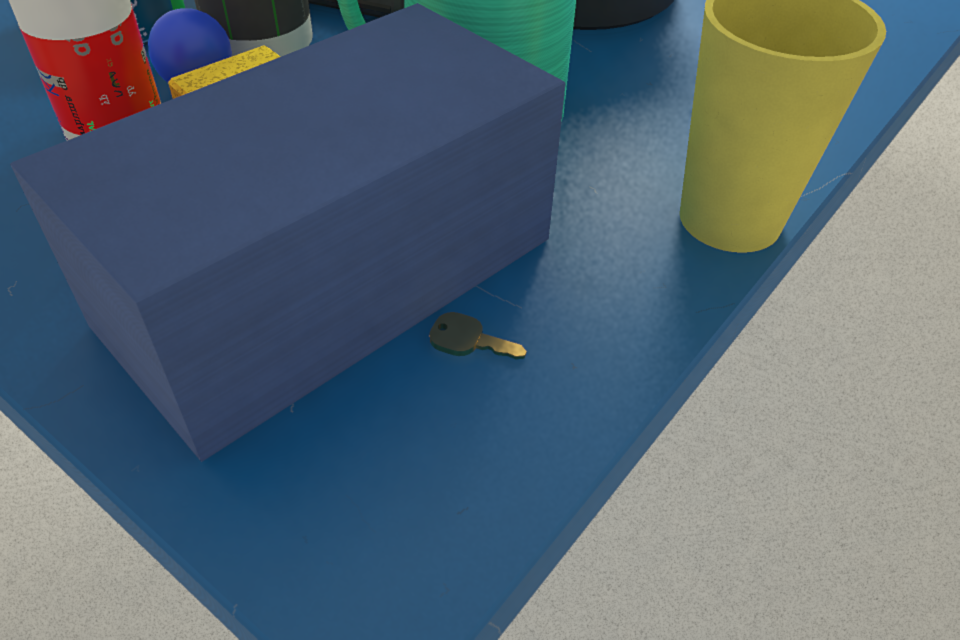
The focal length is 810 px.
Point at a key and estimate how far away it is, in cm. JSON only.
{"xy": [469, 337], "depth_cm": 32.4}
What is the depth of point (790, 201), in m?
0.348
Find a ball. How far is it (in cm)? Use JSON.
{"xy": [186, 42], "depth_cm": 41.9}
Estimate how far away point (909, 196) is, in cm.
177.3
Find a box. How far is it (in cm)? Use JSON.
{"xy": [299, 213], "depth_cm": 25.4}
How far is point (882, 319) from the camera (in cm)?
151.3
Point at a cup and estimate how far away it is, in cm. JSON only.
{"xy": [768, 110], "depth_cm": 30.7}
